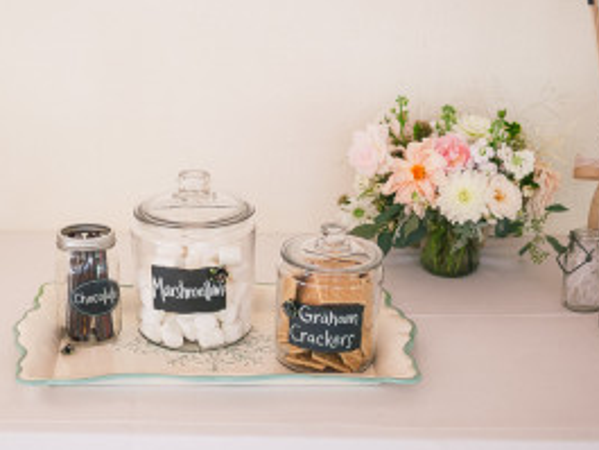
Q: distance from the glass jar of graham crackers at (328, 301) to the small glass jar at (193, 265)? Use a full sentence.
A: From the glass jar of graham crackers at (328, 301) to the small glass jar at (193, 265) it is 17 centimetres.
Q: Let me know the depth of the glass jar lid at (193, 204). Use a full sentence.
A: The glass jar lid at (193, 204) sits 140 centimetres from the camera.
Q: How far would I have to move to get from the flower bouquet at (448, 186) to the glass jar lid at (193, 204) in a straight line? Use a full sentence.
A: The vector from the flower bouquet at (448, 186) to the glass jar lid at (193, 204) has a length of 37 centimetres.
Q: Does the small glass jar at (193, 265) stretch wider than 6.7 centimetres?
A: yes
